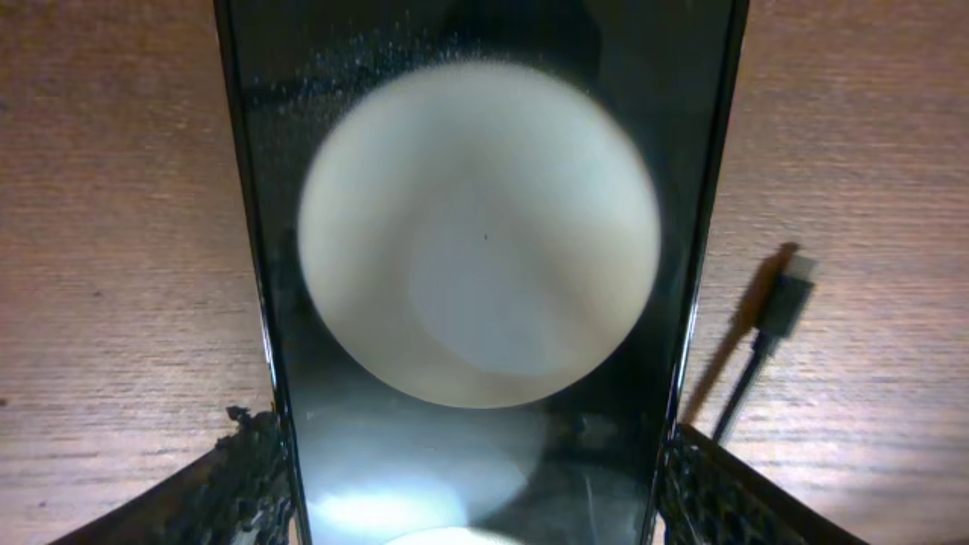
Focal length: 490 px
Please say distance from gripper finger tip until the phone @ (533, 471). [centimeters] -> 1.2 centimeters
